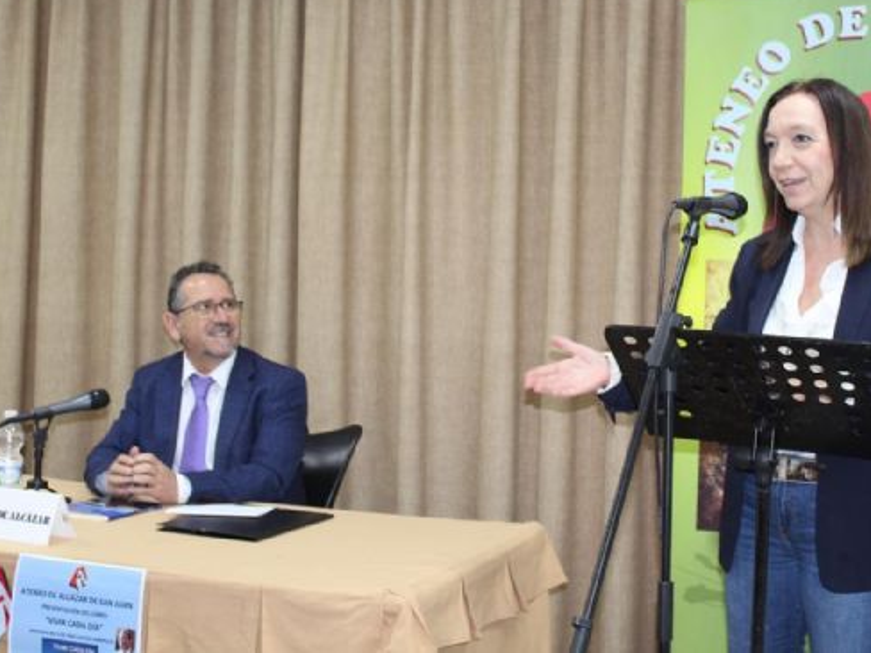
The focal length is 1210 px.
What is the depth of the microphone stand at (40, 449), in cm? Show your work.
Edge pixels: (39, 418), (39, 490)
Physical size across the view ≈ 19.7 cm
Apparent size = 490 - 418 = 72 px
Depth = focal length * physical size / apparent size = 1210 * 19.7 / 72 = 331.1 cm
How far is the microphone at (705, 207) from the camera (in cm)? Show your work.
Edge pixels: (672, 205), (748, 205)
Physical size across the view ≈ 14.6 cm
Apparent size = 748 - 672 = 76 px
Depth = focal length * physical size / apparent size = 1210 * 14.6 / 76 = 232.4 cm
